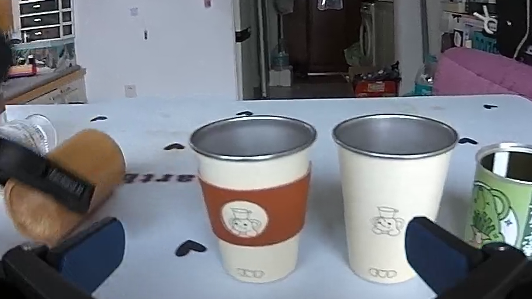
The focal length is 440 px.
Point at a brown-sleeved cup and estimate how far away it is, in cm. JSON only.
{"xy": [254, 162], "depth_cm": 24.4}
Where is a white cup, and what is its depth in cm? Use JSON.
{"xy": [393, 157], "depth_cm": 23.4}
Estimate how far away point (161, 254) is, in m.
0.316
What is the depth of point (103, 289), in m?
0.271
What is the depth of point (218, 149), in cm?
29.3
